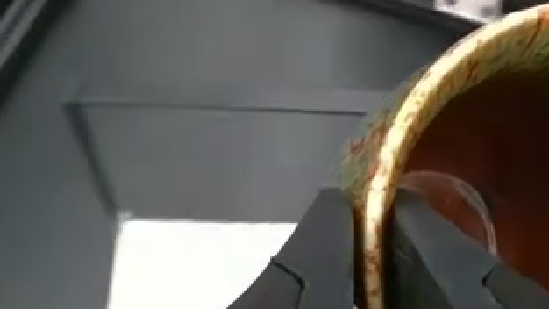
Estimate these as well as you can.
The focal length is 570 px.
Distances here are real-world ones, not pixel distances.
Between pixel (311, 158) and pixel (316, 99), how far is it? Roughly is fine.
Around 5 centimetres.
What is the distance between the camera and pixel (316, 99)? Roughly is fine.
Around 43 centimetres.
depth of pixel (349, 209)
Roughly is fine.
Around 10 centimetres.
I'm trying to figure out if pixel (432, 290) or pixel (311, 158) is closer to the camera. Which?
Pixel (432, 290).
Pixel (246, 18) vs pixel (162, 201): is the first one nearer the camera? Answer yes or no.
No.
